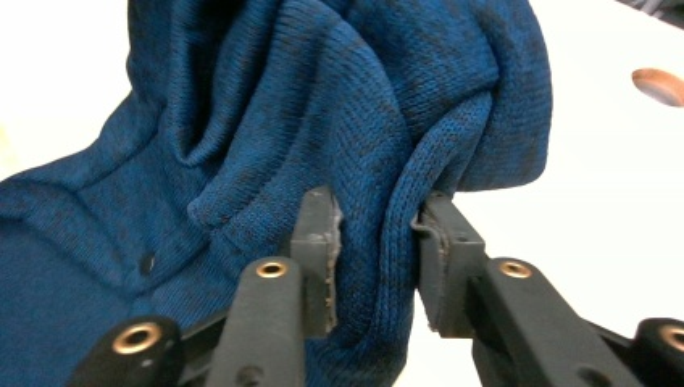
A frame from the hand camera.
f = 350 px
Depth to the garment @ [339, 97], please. 91 mm
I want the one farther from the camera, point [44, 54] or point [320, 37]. point [44, 54]
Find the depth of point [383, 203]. 86 mm
